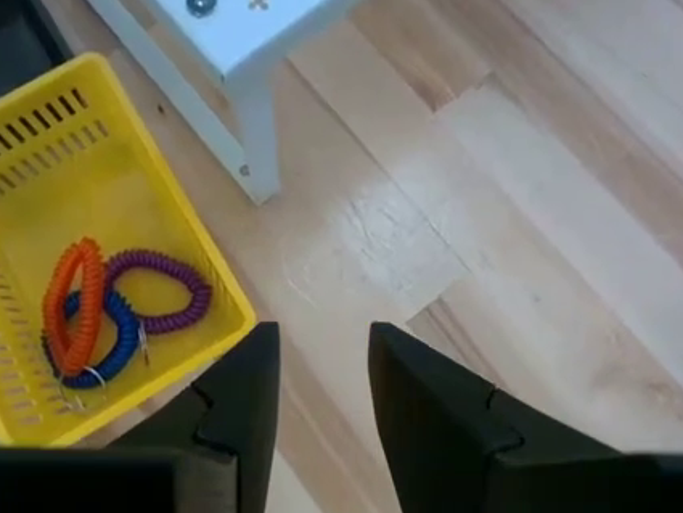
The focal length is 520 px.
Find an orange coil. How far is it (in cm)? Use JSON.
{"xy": [69, 346], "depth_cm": 25.9}
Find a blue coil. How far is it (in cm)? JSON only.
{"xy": [116, 361], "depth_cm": 25.2}
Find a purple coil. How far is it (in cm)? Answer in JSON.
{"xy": [130, 259], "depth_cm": 27.2}
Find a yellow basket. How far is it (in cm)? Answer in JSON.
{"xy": [44, 172], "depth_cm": 28.7}
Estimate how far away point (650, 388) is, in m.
0.256
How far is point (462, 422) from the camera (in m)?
0.065
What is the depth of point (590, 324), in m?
0.264
